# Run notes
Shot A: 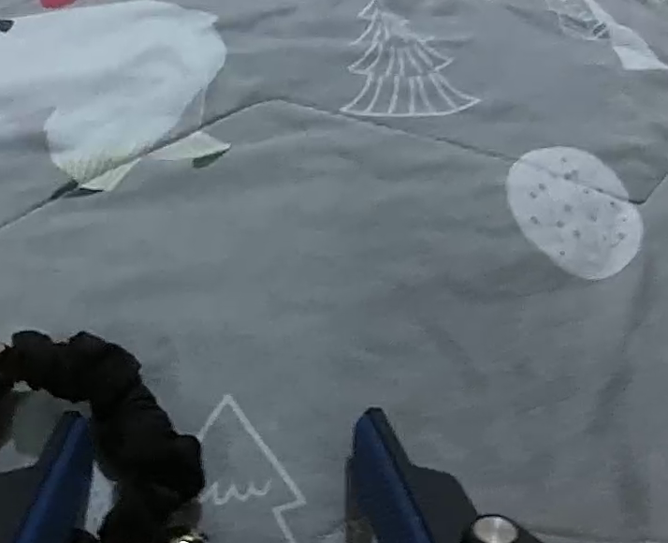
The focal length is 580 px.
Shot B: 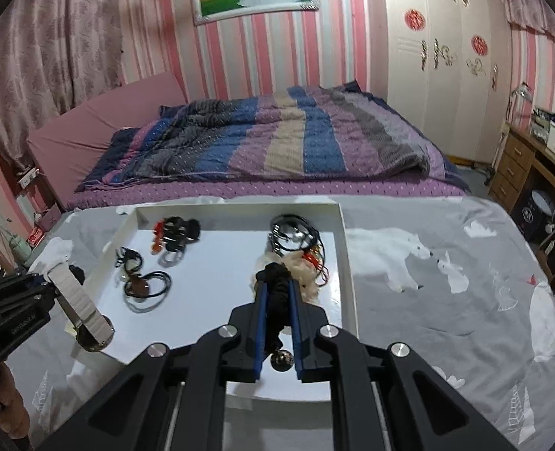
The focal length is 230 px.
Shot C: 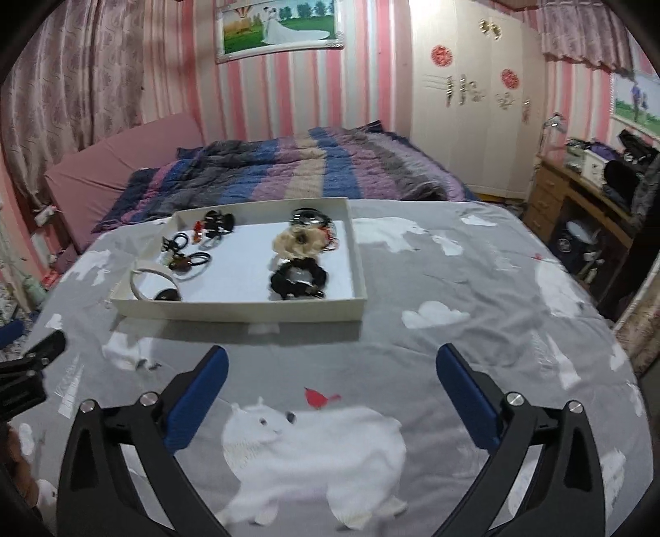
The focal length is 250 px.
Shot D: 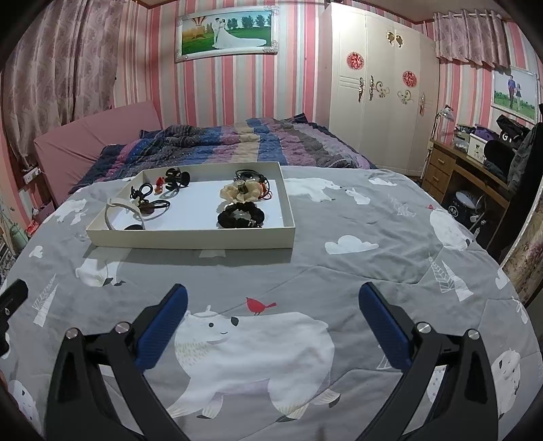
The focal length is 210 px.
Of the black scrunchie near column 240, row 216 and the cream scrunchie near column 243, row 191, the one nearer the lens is the black scrunchie.
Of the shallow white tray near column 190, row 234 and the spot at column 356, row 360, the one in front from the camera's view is the spot at column 356, row 360.
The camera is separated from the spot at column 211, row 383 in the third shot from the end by 5 cm.
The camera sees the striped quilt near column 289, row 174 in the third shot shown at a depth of 127 cm.
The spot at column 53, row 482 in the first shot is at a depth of 8 cm.
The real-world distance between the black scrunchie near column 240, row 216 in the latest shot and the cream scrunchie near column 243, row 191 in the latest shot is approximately 7 cm.
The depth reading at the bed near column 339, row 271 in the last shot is 24 cm.
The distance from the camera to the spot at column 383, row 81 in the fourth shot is 174 cm.
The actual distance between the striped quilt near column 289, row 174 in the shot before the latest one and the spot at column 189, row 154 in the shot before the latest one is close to 123 cm.
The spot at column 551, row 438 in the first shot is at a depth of 14 cm.
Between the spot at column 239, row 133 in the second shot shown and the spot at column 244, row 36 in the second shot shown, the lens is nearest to the spot at column 239, row 133 in the second shot shown.
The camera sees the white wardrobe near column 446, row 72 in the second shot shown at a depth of 137 cm.
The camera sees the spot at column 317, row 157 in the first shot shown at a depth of 18 cm.
